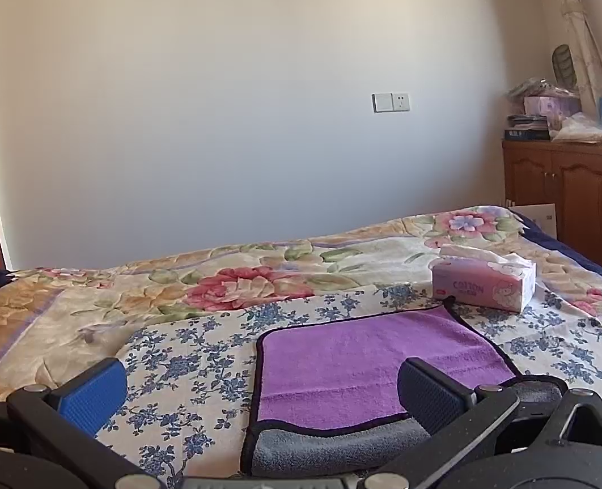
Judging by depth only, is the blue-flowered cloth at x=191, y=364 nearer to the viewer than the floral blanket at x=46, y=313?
yep
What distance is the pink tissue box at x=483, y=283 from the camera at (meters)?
roughly 0.586 meters
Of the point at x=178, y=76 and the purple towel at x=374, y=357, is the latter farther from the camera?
nope
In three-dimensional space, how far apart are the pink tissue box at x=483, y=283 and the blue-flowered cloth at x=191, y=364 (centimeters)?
roughly 43.1 centimeters
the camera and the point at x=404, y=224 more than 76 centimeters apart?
yep
